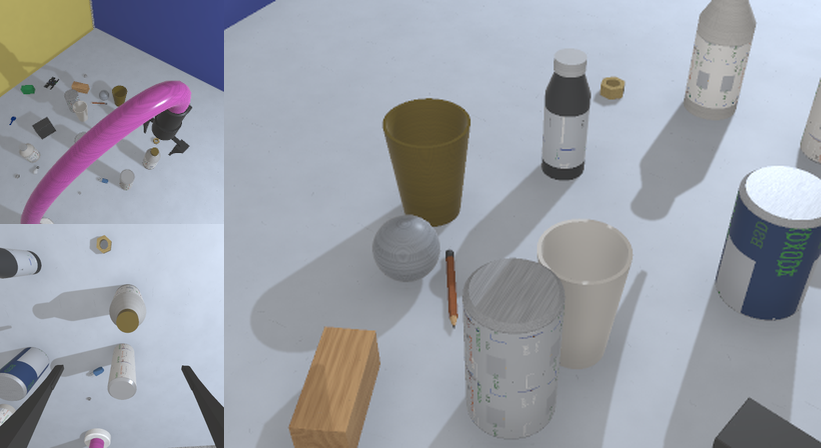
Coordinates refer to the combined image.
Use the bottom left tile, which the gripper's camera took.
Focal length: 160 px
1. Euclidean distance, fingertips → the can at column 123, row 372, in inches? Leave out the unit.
6.1
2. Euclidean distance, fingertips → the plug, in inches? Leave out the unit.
11.7
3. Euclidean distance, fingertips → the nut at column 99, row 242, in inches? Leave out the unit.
10.0
